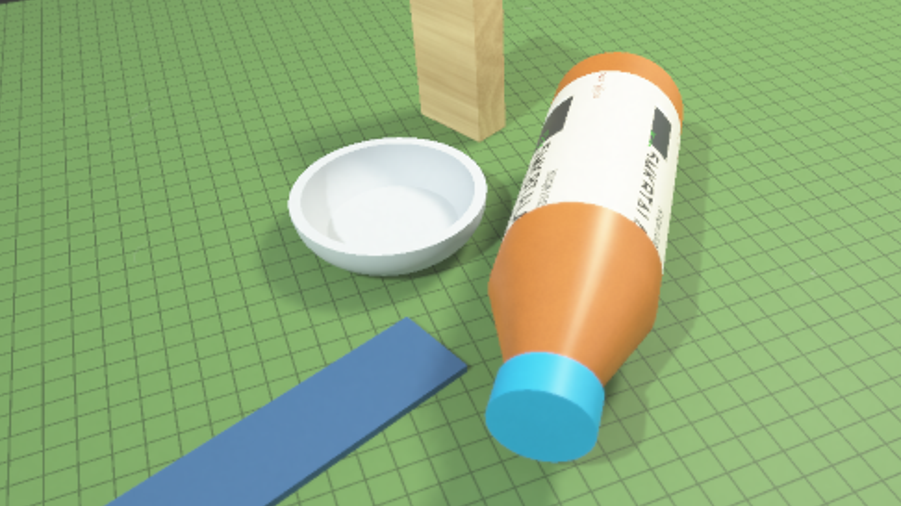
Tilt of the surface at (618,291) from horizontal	46°
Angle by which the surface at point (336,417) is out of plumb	90°
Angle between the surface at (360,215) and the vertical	90°
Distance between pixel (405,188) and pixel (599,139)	98 mm
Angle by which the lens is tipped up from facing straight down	50°
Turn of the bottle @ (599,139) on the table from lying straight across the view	74°
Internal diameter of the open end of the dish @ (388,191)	65 mm
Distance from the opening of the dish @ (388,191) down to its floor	16 mm
